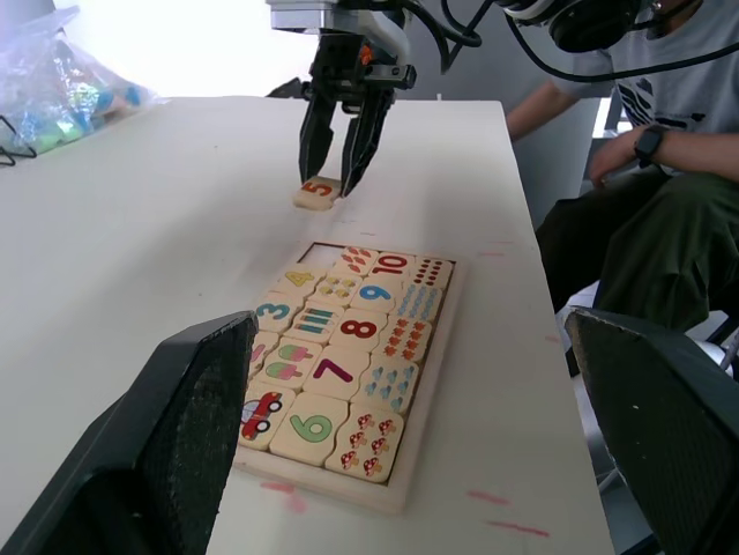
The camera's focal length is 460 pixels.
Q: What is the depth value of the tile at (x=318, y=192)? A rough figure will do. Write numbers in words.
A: Thirty-five centimetres.
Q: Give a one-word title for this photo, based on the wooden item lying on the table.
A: Puzzle
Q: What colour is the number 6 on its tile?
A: Green.
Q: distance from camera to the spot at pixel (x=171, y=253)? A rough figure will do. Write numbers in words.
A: Thirty-six centimetres.
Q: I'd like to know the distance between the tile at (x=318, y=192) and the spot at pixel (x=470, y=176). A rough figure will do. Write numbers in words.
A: Twenty centimetres.
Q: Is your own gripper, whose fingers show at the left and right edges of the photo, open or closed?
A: It is open.
